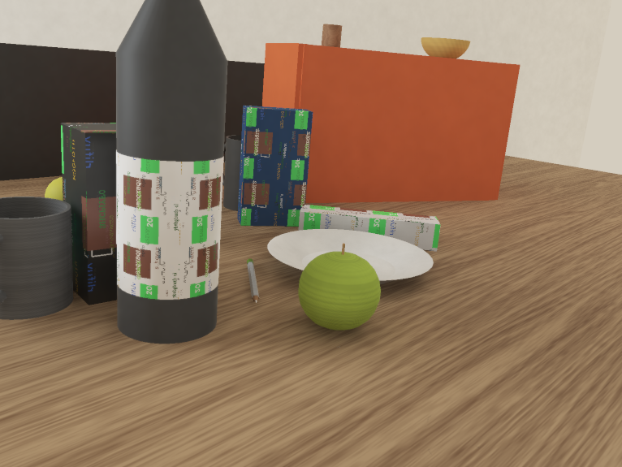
Could you estimate how far the box at (374, 223) is from the camera (cm)? Spell it out. eighty-three centimetres
distance from camera to the cylinder at (331, 35) (cm)? Spell it out. one hundred seven centimetres
the depth at the plate at (362, 244) (cm)? Spell it out. eighty-one centimetres
What's the camera depth reading for the bowl at (444, 47) (cm)? Spell it out. one hundred fourteen centimetres
Please report the distance between the lens and the spot at pixel (324, 79). (Unit: cm) Spell it out. one hundred one centimetres
Taking the spot at pixel (6, 417) as the reference, how far behind it is the spot at pixel (302, 208) in depth (cm)? Spell it out. forty-six centimetres
